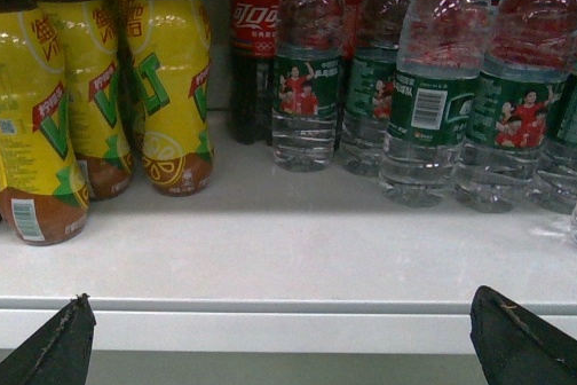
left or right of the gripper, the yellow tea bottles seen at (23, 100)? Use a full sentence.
Relative to the gripper, the yellow tea bottles seen at (23, 100) is on the left.

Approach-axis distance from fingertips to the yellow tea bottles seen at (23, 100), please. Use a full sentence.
Depth-wise, along the approach, the yellow tea bottles seen at (23, 100) lies in front of the fingers by 8.7 inches.

